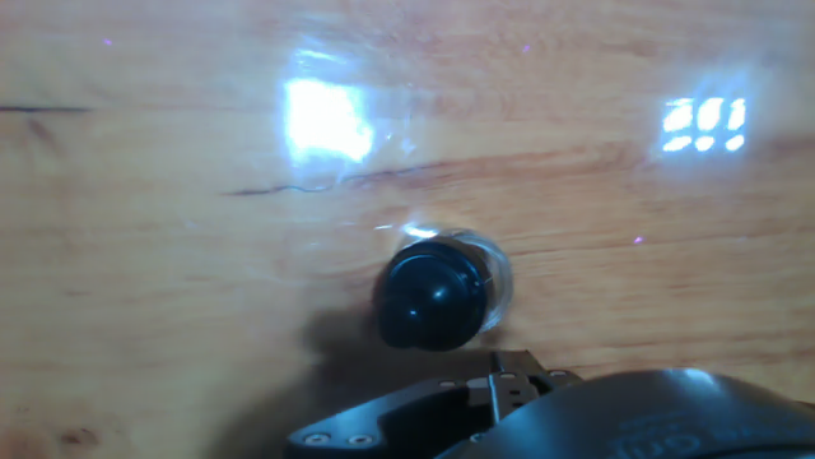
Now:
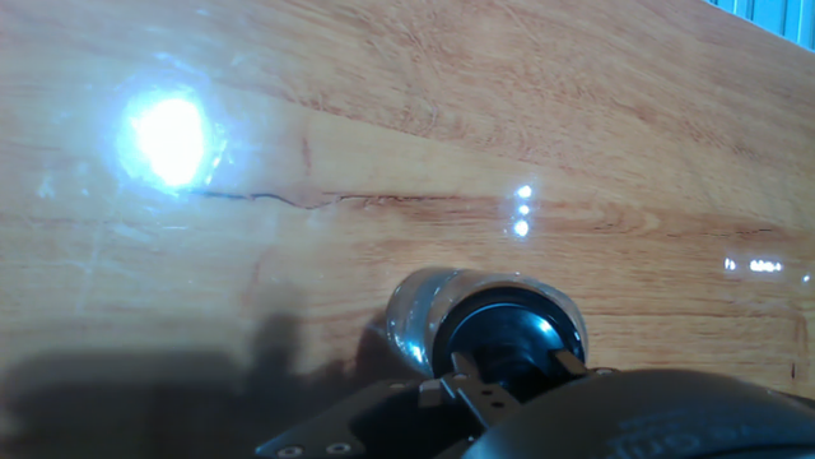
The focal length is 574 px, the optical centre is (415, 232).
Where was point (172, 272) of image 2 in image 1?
[227, 251]
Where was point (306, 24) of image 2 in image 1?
[295, 49]
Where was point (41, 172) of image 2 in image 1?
[133, 196]
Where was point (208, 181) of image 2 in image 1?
[239, 185]
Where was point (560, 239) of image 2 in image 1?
[554, 184]
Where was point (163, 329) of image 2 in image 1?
[227, 291]
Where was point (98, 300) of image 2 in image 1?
[182, 275]
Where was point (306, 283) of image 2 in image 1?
[324, 249]
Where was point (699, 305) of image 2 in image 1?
[726, 227]
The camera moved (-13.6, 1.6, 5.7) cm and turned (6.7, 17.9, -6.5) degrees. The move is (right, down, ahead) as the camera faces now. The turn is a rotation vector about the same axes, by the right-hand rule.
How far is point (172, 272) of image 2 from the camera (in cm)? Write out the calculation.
Match in image 1: (227, 251)
Lens distortion: small
With the camera's turn undone = (227, 251) rotated by (-6.7, -17.9, 6.5) degrees = (-11, 292)
Disparity in x = -11 - 172 = -183 px
Pixels from centre = -11 - 415 = -426 px
Depth = (focal length * move right - pixels from centre * move ahead) / disparity = (574 * (-13.6) - (-426) * 5.7) / (-183) = (-7806.4 - (-2428.2)) / (-183) = -5378.2 / (-183) = 29.4 cm
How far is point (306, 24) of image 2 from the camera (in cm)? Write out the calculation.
Match in image 1: (295, 49)
Lens distortion: small
With the camera's turn undone = (295, 49) rotated by (-6.7, -17.9, 6.5) degrees = (117, 80)
Disparity in x = 117 - 306 = -189 px
Pixels from centre = 117 - 415 = -298 px
Depth = (focal length * move right - pixels from centre * move ahead) / disparity = (574 * (-13.6) - (-298) * 5.7) / (-189) = (-7806.4 - (-1698.6)) / (-189) = -6107.8 / (-189) = 32.3 cm
